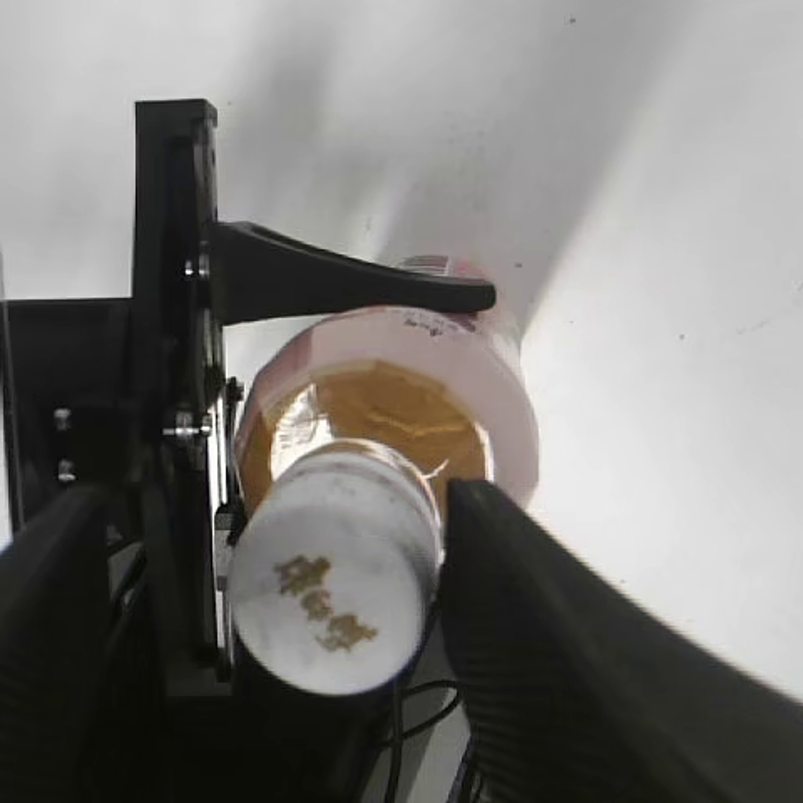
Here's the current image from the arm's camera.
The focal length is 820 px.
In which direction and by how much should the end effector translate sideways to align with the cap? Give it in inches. Right: 0.3 inches.
